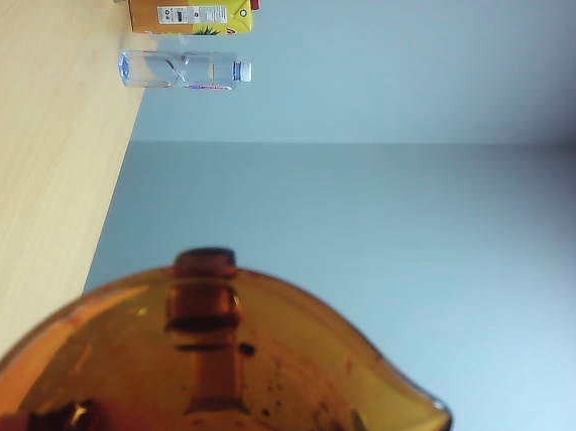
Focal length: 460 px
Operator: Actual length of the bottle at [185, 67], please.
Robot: About 235 mm
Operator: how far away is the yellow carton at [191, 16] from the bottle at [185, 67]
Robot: About 112 mm
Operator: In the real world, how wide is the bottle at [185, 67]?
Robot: About 60 mm
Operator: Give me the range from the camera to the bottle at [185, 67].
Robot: About 816 mm
